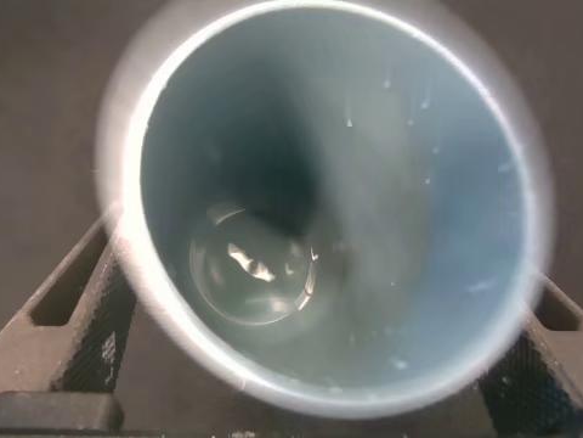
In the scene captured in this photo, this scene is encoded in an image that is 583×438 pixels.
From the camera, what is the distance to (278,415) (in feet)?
0.48

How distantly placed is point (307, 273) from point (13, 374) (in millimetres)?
105

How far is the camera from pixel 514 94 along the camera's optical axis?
20.4 cm

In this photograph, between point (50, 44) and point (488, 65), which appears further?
point (488, 65)

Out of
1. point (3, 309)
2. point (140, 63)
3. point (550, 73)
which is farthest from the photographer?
point (550, 73)

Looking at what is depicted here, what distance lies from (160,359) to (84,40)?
0.14 meters

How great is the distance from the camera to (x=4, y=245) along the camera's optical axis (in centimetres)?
14.1

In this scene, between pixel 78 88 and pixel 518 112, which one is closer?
pixel 78 88

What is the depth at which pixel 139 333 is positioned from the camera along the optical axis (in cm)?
14.3

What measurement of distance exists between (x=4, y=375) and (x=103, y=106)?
0.12m

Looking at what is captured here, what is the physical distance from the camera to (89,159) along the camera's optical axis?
155mm

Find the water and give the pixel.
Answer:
(247, 280)

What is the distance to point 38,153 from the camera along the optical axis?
151 millimetres

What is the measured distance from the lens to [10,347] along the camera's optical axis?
72 mm

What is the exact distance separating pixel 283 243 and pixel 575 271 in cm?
13.4

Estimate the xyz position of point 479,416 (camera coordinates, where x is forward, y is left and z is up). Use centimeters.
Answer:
(16.2, -7.5, -7.9)

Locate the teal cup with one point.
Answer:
[412,181]

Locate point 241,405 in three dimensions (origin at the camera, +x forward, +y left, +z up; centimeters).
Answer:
(14.4, 1.9, -6.9)

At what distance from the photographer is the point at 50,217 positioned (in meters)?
0.15
